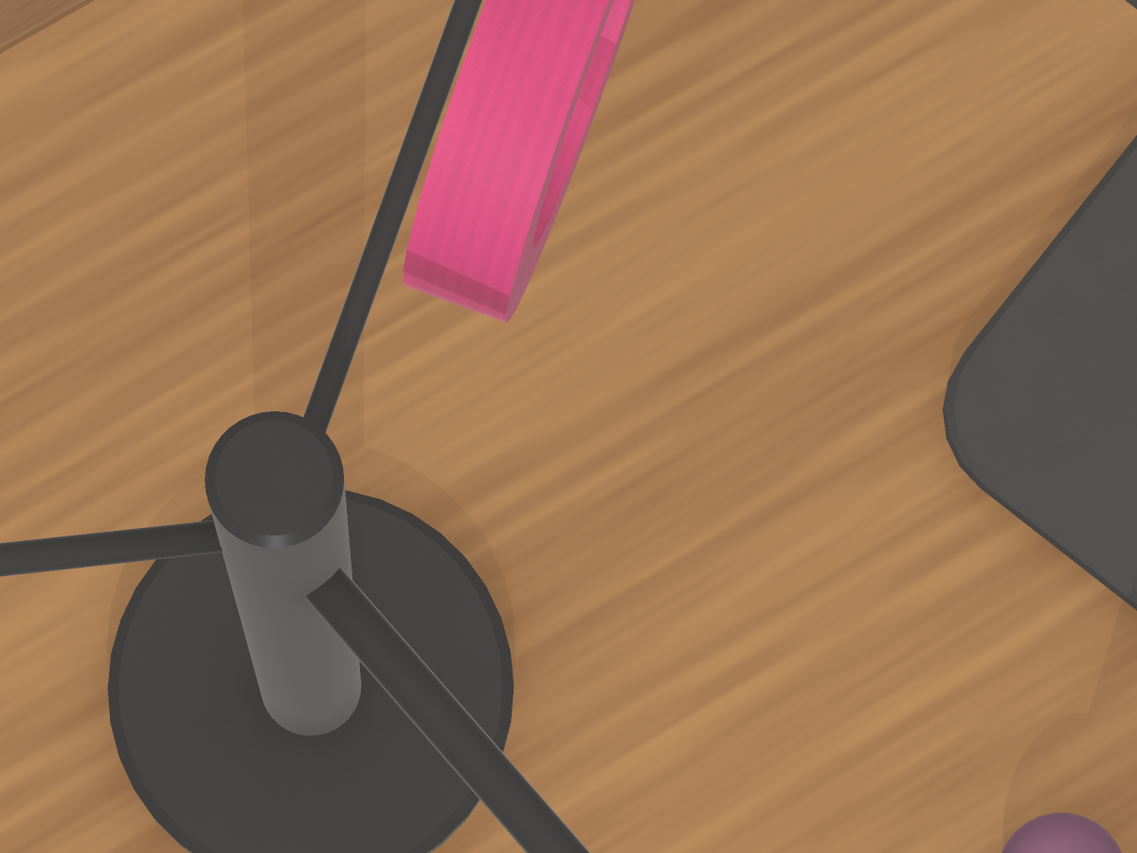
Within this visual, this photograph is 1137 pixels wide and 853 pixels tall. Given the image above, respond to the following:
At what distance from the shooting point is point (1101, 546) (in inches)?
41.96

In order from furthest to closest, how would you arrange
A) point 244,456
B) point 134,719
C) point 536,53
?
point 134,719 → point 536,53 → point 244,456

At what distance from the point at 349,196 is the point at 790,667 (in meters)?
0.172

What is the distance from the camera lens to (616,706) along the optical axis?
1.063 m

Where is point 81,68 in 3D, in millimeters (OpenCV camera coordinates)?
(-130, -96, 1090)

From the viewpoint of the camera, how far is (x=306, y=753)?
104.3 centimetres

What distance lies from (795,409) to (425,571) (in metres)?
0.109

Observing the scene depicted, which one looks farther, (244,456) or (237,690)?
(237,690)

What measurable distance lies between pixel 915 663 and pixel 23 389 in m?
0.245

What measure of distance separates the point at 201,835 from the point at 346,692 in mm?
70

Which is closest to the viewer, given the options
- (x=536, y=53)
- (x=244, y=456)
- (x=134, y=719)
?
(x=244, y=456)

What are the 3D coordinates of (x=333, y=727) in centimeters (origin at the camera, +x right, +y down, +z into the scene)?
(-6.0, 7.7, 104.0)

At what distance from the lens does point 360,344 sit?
3.539 feet

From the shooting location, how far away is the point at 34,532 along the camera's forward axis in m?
1.066

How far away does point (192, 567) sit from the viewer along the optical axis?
1051 mm

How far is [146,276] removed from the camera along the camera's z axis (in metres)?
1.080

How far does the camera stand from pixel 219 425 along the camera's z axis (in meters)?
1.073

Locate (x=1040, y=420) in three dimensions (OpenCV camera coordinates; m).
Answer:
(0.124, -0.002, 1.072)

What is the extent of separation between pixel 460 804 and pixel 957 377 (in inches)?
6.80

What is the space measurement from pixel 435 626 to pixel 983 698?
0.145 metres

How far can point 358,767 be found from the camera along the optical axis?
1.043m

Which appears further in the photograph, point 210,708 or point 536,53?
point 210,708
